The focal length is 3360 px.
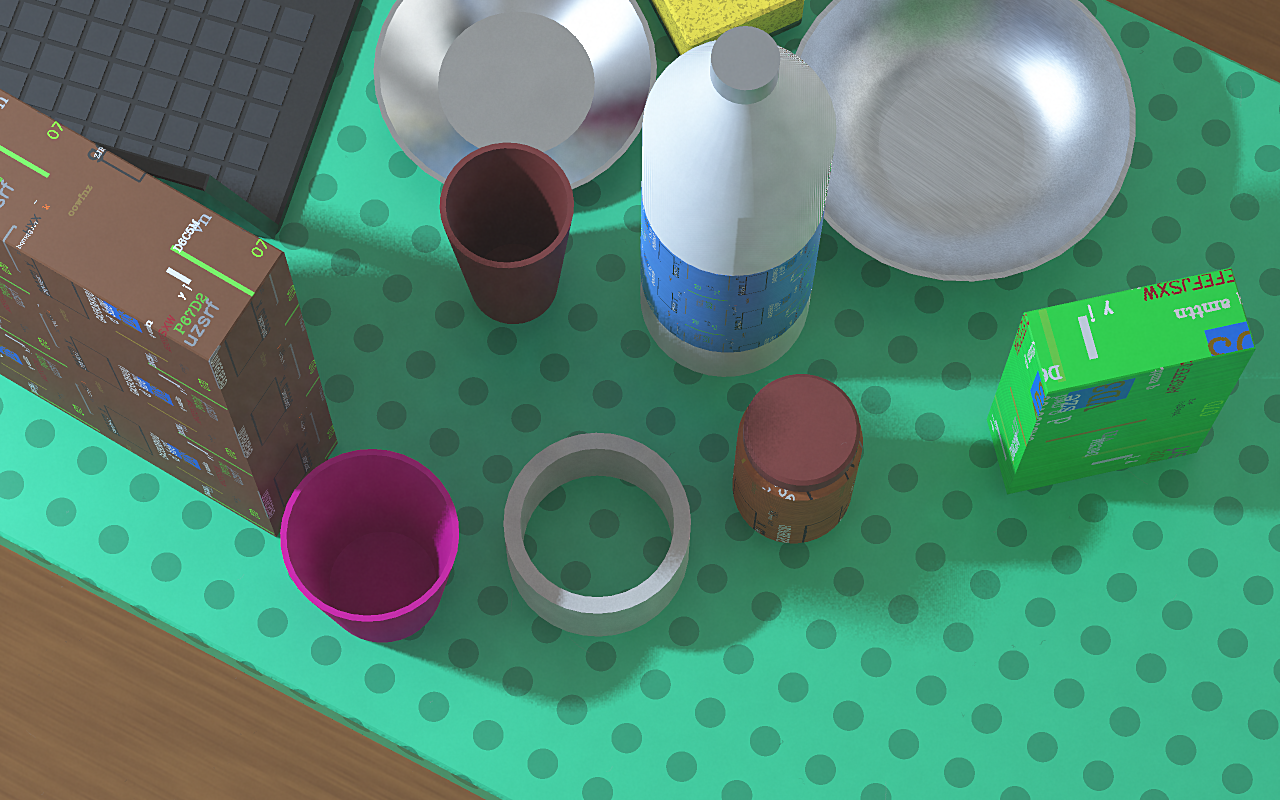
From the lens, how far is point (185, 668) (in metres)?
2.627

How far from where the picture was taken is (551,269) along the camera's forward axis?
1.667 m

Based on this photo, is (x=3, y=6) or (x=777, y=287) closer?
(x=777, y=287)

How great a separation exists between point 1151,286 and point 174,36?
0.544 m

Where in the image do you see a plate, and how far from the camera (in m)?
(515, 79), 1.777 m

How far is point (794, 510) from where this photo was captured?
164.1cm

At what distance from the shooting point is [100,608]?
264.2 cm

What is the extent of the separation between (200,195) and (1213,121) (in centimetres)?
54.5

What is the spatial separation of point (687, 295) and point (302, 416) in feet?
0.640

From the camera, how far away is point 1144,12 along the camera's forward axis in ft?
9.184

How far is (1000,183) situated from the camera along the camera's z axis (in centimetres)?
176.1

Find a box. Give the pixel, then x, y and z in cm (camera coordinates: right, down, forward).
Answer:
(1118, 379), at (22.1, -0.9, 155.6)

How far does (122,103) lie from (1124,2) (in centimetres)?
125.2

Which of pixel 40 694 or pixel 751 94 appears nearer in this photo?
pixel 751 94

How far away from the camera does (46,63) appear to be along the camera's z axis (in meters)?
1.769

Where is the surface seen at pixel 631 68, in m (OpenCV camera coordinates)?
(-0.004, -0.174, 1.766)

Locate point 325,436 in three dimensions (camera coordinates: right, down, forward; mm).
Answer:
(-158, 18, 1688)

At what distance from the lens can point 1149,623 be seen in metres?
1.694

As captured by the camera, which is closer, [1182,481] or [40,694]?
[1182,481]
